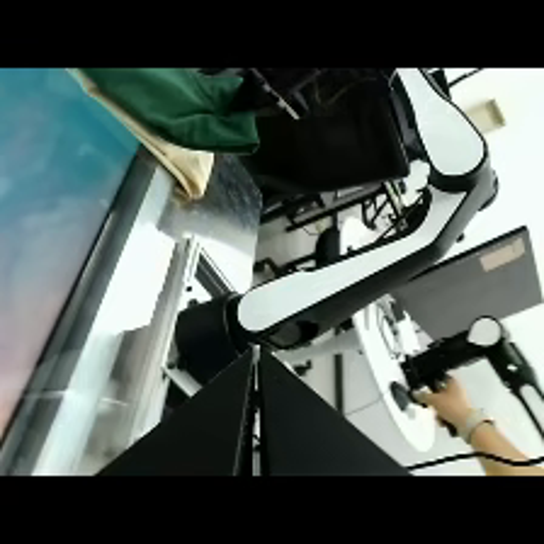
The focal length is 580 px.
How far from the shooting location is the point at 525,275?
65.20 inches

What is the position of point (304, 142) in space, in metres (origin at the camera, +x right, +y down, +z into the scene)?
(0.140, -0.382, 1.598)

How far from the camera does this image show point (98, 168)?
729 millimetres

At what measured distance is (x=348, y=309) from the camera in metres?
0.67

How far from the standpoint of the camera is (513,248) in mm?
1490

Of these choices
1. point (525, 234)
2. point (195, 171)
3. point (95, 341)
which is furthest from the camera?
point (525, 234)

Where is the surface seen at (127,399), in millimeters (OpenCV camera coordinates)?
(-134, 126, 620)

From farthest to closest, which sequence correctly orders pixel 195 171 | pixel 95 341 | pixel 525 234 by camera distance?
1. pixel 525 234
2. pixel 195 171
3. pixel 95 341

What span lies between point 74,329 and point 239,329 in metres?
0.18

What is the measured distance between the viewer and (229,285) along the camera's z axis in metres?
0.91

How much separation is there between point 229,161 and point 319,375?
2.11 meters

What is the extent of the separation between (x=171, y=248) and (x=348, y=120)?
871mm

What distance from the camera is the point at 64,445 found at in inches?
20.34

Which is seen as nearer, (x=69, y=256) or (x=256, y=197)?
(x=69, y=256)

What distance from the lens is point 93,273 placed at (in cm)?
66.0

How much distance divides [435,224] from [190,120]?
1.223 ft

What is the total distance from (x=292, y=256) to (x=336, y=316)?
104.93 inches

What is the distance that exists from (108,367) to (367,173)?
116.1 centimetres

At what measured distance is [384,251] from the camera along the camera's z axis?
65.5 cm

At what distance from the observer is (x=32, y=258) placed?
0.58 m

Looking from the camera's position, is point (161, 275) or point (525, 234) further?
point (525, 234)

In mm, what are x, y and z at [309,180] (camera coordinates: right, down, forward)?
(160, -288, 1670)
